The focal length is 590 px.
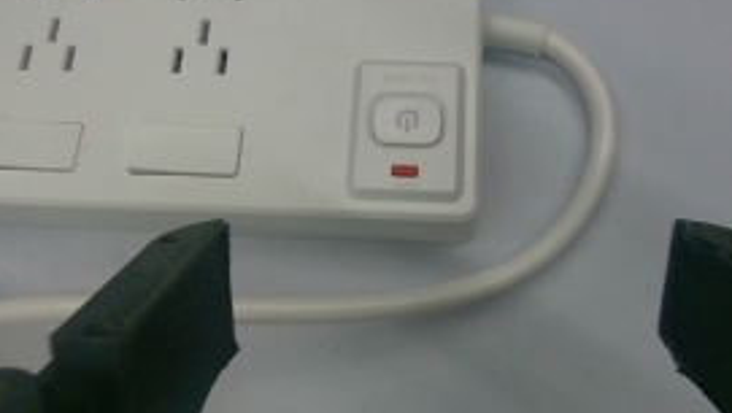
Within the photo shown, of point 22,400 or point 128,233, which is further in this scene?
point 128,233

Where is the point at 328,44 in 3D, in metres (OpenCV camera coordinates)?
(-0.010, -0.045, 0.163)

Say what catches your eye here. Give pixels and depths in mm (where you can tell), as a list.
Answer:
- cable (600,155)
- strip (147,68): 166 mm

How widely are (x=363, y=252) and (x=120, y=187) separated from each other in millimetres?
67

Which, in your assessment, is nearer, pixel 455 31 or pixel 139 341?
pixel 139 341

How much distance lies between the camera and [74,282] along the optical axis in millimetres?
175

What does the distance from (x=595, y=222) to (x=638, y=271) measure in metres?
0.018

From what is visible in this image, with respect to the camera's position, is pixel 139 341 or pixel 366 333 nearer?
pixel 139 341

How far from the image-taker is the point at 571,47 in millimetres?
172

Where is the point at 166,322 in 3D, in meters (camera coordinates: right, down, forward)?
(-0.025, 0.015, 0.075)

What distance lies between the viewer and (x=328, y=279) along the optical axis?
16.8cm

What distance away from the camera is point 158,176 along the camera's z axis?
0.157 m

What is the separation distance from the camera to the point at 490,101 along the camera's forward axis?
0.590 feet

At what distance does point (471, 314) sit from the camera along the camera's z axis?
161 millimetres

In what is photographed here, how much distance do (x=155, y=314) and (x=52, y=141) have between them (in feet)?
0.367

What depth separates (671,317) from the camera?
3.59 inches

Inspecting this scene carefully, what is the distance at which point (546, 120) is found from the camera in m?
0.176

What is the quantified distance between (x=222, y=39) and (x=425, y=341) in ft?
0.332
